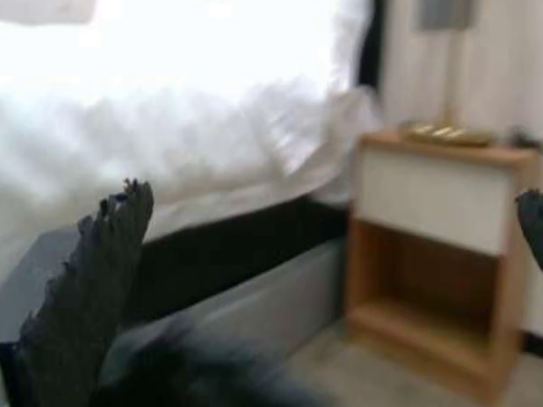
The estimated depth of the spot at (x=520, y=325) from the camera is 112.8 centimeters.
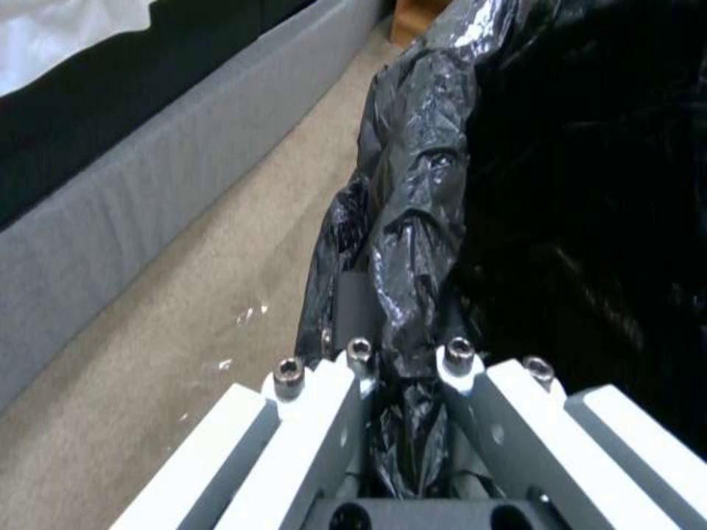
The estimated depth of the spot at (x=169, y=100) from the camera is 51.5 centimeters.
